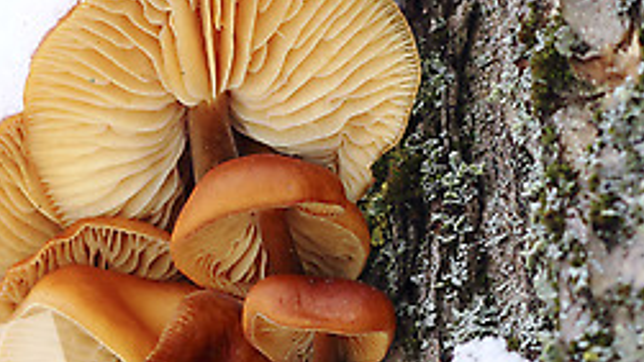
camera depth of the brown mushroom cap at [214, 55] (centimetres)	28.9
